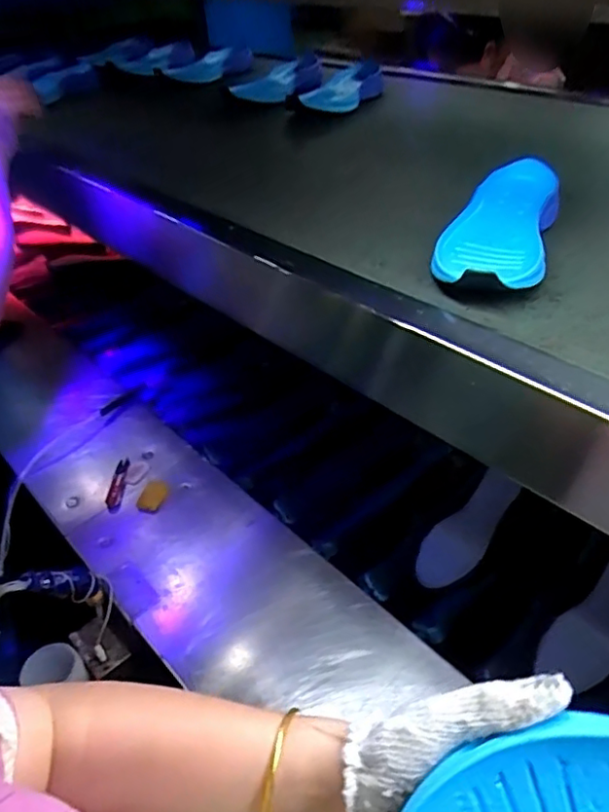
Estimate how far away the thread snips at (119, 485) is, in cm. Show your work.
Edges: (127, 458), (109, 512)
Actual size ≈ 9.0 cm
Size in the image = √((127 - 109)² + (512 - 458)²) = 57 px
Focal length ≈ 590 px
Distance from the camera = focal length × actual size / size in the image = 590 × 9.0 / 57 = 93.2 cm
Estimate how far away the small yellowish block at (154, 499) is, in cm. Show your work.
Edges: (163, 481), (142, 512)
Actual size ≈ 5.7 cm
Size in the image = √((163 - 142)² + (512 - 481)²) = 37 px
Distance from the camera = focal length × actual size / size in the image = 590 × 5.7 / 37 = 90.9 cm
